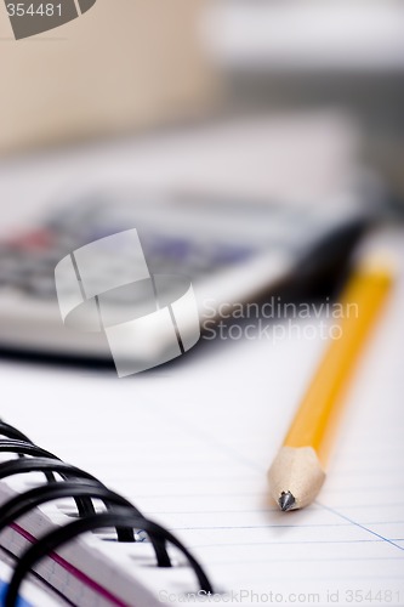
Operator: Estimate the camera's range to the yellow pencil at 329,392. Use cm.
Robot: 20.5
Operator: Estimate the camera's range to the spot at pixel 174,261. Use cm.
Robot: 25.4
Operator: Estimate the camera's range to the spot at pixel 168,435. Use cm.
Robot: 20.0
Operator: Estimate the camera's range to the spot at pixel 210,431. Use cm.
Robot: 20.2
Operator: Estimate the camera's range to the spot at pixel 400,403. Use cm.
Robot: 21.4
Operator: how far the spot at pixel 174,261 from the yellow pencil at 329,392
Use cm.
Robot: 6.0
